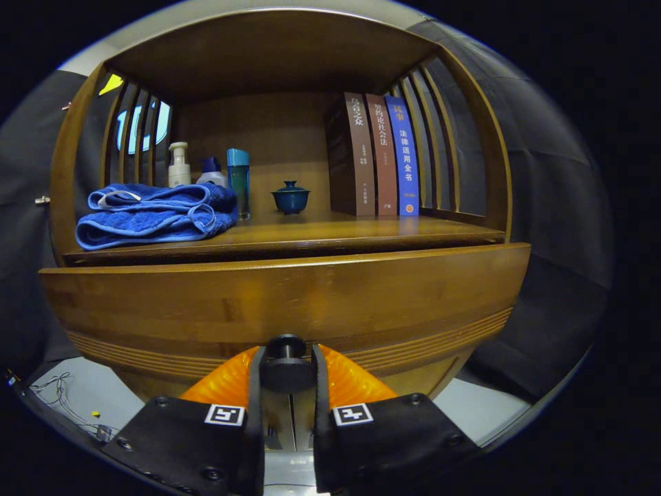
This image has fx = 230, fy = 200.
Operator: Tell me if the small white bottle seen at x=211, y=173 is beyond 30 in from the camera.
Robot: no
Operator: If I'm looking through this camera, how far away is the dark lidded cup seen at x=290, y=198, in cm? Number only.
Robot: 39
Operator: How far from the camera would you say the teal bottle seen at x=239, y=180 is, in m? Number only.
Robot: 0.35
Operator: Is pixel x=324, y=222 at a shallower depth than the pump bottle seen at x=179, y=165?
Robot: yes
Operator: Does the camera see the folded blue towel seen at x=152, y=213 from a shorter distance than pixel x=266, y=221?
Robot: yes
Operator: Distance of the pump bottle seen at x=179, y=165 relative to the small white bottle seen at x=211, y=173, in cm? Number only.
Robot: 7
